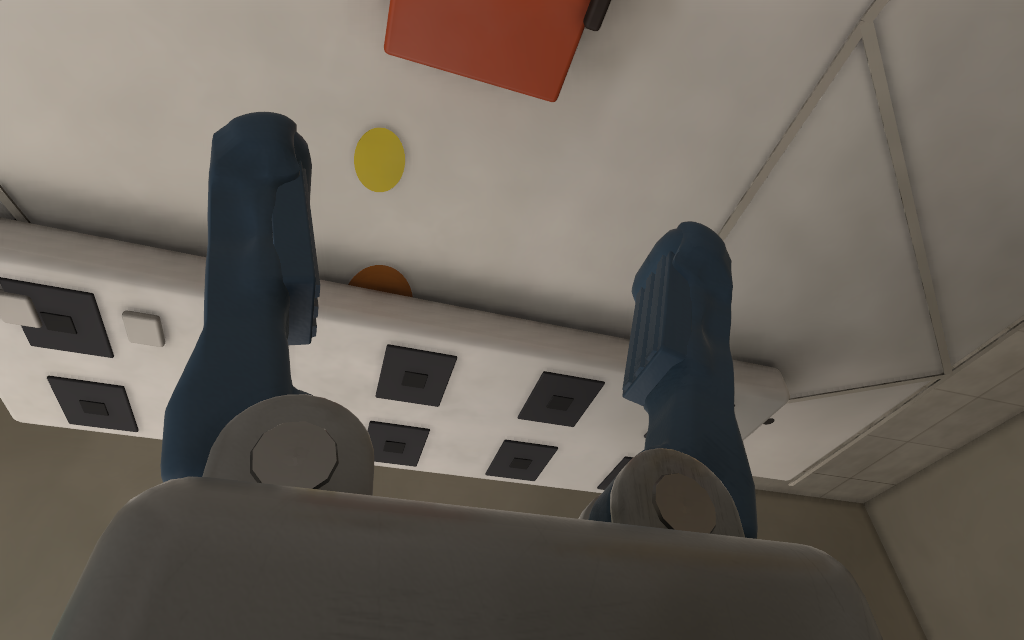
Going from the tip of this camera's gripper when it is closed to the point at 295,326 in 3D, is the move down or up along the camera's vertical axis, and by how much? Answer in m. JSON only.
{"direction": "down", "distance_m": 0.024}

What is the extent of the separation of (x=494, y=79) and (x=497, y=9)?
0.131 feet

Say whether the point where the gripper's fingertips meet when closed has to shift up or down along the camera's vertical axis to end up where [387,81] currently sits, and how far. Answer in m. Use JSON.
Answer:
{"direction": "up", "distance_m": 0.149}

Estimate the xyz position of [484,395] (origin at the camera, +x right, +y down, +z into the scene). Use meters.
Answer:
(-0.030, 0.082, 0.607)

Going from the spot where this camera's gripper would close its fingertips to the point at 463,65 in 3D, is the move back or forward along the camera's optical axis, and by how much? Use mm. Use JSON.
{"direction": "forward", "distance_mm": 218}

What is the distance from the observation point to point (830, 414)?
0.744 meters

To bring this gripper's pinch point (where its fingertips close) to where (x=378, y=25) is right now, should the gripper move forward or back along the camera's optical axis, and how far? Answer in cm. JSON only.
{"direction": "forward", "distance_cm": 25.4}

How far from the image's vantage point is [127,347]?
53.5 centimetres

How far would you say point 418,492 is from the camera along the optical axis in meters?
2.036

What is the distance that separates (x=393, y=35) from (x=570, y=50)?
0.343 ft

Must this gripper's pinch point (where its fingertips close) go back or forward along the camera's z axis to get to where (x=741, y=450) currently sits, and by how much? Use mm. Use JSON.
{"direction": "back", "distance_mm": 33}

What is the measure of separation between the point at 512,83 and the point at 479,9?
0.152 ft

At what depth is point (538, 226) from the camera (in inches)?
19.78

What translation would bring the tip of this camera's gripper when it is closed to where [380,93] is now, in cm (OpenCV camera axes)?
(-9.2, -14.3, 28.9)

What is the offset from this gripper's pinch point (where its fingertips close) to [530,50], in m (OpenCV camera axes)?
(0.016, -0.138, 0.213)

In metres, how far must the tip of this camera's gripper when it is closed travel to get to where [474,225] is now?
0.385

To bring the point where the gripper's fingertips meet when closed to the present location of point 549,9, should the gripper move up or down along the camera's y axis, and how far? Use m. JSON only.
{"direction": "up", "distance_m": 0.153}

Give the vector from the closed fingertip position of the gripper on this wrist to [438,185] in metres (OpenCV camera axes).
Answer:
(-0.057, -0.090, 0.348)

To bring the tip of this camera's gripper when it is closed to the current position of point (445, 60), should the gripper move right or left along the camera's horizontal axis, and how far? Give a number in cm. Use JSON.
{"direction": "left", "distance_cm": 3.5}

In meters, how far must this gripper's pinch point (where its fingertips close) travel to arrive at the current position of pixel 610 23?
0.320
